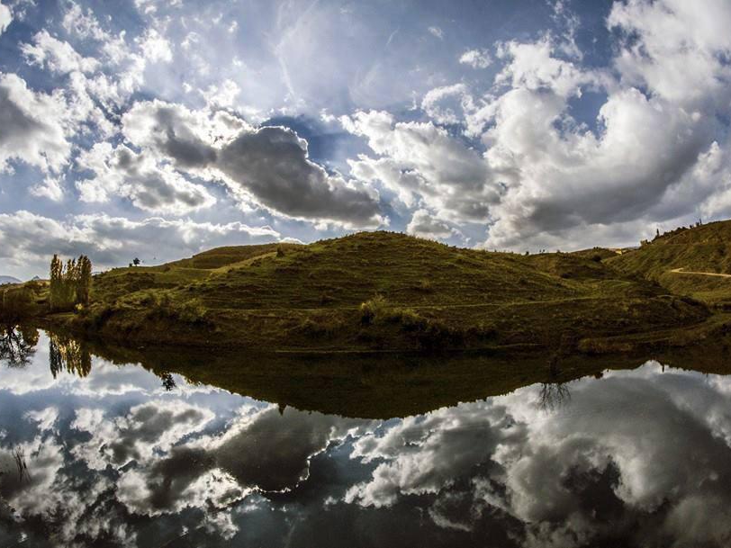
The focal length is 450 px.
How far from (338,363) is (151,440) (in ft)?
77.9

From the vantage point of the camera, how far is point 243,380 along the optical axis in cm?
3912

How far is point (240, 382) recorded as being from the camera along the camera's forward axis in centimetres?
3809

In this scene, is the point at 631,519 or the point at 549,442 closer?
the point at 631,519

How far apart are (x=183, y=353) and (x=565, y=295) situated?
57.1 m

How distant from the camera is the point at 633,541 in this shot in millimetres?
15000

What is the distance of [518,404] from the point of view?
31.0 m

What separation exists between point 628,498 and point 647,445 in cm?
660

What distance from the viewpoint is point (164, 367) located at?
4489 centimetres

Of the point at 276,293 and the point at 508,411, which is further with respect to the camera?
the point at 276,293

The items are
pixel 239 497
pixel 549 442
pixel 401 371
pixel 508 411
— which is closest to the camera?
pixel 239 497

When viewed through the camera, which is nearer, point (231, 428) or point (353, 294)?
point (231, 428)

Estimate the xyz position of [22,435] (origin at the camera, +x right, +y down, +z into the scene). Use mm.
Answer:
(-18730, 8865, 24323)

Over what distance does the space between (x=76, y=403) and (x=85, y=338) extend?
39844 millimetres

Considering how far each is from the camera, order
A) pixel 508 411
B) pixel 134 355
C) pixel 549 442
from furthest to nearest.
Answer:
pixel 134 355 → pixel 508 411 → pixel 549 442

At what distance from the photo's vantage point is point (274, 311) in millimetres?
60926

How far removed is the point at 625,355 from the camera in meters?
48.5

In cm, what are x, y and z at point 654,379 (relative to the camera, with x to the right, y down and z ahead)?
(2445, 894, 3813)

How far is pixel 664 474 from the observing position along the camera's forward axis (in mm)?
19847

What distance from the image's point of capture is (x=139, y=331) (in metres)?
60.3

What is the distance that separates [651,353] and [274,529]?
48.9 m

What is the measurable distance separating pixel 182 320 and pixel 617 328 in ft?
187

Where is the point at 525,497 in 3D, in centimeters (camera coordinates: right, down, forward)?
(630, 882, 1774)
